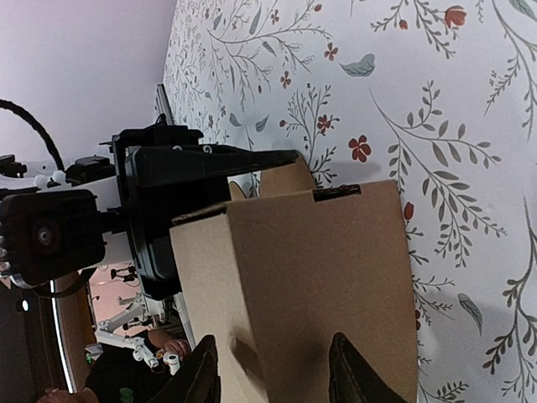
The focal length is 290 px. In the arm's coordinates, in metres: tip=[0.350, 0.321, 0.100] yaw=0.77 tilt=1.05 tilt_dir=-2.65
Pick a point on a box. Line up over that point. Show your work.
Box: pixel (282, 272)
Where the gripper would land: (364, 306)
Error right in the image ≈ 0.000 m
Error up in the image ≈ 0.029 m
Image right, in the arm's axes = (cos(yaw), sin(yaw)) = (cos(0.77), sin(0.77)) = (0.718, 0.696)
Image up, in the arm's axes = (-sin(yaw), cos(yaw)) = (-0.696, 0.718)
Move = error right × image right + error up × image up = 0.000 × (0.718, 0.696) + 0.029 × (-0.696, 0.718) = (-0.020, 0.021) m
New position = tip + move = (0.350, 0.321) + (-0.020, 0.021) = (0.330, 0.342) m
Length of the move = √((-0.020)² + 0.021²) = 0.029 m
Lined up before moving (within 0.02 m)? 0.029 ≥ 0.02, so no
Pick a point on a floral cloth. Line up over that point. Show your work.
Floral cloth: pixel (413, 92)
Where the gripper would land: (364, 306)
Error right in the image ≈ -0.008 m (measured in the arm's xy plane; from this camera angle, the point appears right of the landing spot)
Error up in the image ≈ 0.097 m
Image right, in the arm's axes = (cos(yaw), sin(yaw)) = (cos(0.77), sin(0.77)) = (0.718, 0.696)
Image up, in the arm's axes = (-sin(yaw), cos(yaw)) = (-0.696, 0.718)
Move = error right × image right + error up × image up = -0.008 × (0.718, 0.696) + 0.097 × (-0.696, 0.718) = (-0.073, 0.064) m
New position = tip + move = (0.350, 0.321) + (-0.073, 0.064) = (0.277, 0.385) m
Length of the move = √((-0.073)² + 0.064²) = 0.097 m
Lined up before moving (within 0.02 m)? 0.097 ≥ 0.02, so no
